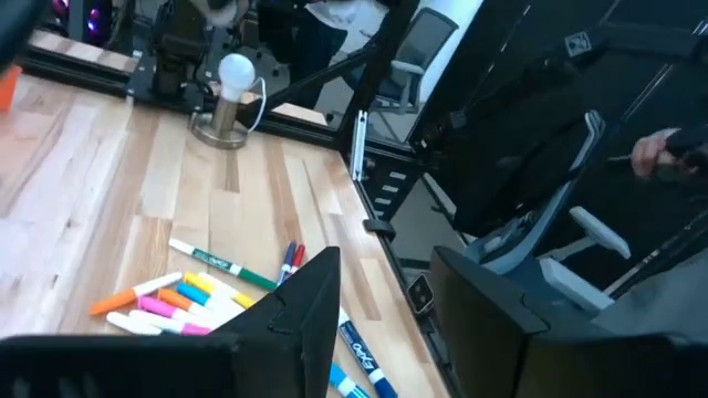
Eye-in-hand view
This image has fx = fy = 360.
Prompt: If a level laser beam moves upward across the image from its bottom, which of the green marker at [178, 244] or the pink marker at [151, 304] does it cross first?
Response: The pink marker

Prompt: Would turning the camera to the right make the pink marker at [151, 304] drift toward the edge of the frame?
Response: Yes

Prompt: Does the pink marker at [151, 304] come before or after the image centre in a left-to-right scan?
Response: Before

